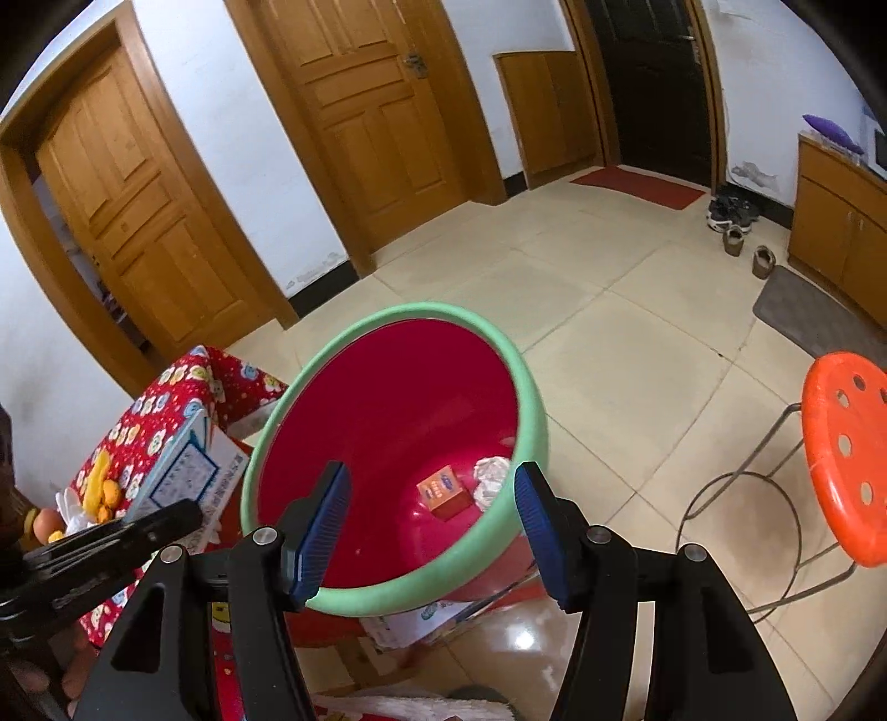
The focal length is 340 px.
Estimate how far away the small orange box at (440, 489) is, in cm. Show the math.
Physical span ≈ 5.7 cm
Opposite edges: (431, 475), (456, 514)
Span in the image = √((456 - 431)² + (514 - 475)²) = 46 px
Depth = focal length · physical span / span in the image = 340 · 5.7 / 46 = 42.1 cm
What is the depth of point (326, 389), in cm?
32.1
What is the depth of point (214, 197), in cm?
103.7
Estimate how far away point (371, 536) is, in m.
0.374
